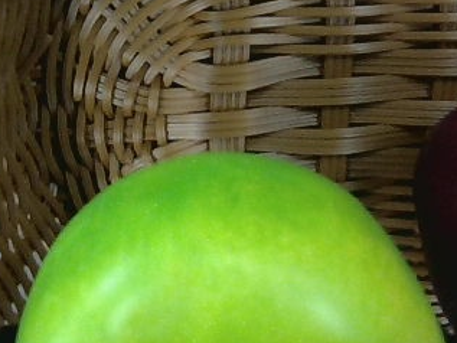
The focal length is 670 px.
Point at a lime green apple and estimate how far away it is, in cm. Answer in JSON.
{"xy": [222, 303], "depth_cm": 11.1}
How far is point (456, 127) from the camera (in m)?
0.179
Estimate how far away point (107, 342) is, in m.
0.111
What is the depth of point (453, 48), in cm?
20.4
